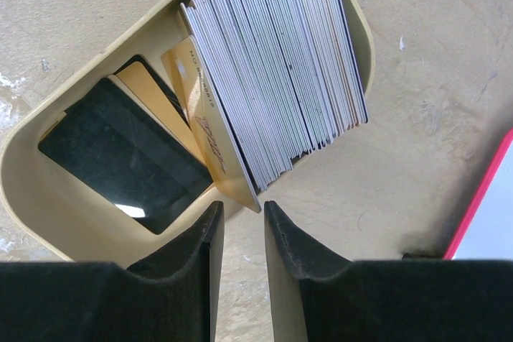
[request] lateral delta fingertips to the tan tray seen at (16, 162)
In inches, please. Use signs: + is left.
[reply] 4.2
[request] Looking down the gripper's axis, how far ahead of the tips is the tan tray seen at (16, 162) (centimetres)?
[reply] 1.3
